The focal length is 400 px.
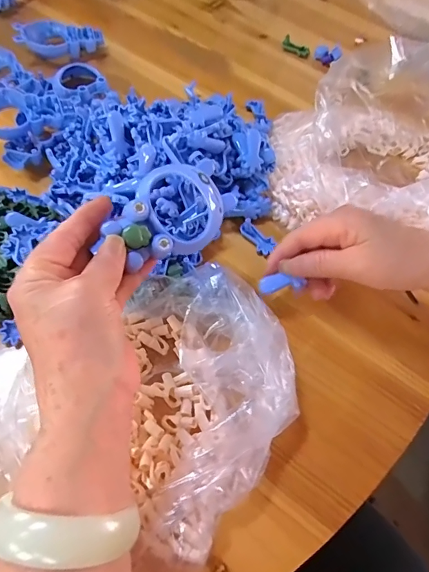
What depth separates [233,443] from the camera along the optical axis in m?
0.256

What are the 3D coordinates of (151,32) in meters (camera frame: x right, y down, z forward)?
(-0.089, -0.356, 0.564)

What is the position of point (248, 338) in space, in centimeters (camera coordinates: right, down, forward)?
(2.5, 3.8, 28.9)

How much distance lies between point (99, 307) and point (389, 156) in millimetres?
390

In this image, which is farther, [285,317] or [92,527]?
[285,317]

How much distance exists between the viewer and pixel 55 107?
0.410 meters

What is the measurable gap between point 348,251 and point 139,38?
457 millimetres

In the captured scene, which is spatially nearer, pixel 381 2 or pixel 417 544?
pixel 381 2

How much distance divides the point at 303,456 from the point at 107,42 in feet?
1.825

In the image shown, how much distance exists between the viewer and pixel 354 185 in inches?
14.41

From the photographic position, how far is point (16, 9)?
561 millimetres

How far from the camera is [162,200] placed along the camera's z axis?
1.089 ft

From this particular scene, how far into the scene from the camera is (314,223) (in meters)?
0.297

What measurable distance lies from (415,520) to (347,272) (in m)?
0.924

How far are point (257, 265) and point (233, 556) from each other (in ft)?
0.708

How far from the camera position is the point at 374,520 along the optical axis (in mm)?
441

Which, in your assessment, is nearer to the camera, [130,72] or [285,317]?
[285,317]

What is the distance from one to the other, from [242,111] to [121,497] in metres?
0.418

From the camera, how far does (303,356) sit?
0.317 metres

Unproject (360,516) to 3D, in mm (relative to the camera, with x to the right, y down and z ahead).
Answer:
(159, 252, 438)

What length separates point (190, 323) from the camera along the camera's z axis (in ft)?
1.017

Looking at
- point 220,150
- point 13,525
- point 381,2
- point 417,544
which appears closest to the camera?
point 13,525

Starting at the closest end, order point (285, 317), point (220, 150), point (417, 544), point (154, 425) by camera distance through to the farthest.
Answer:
point (154, 425), point (285, 317), point (220, 150), point (417, 544)
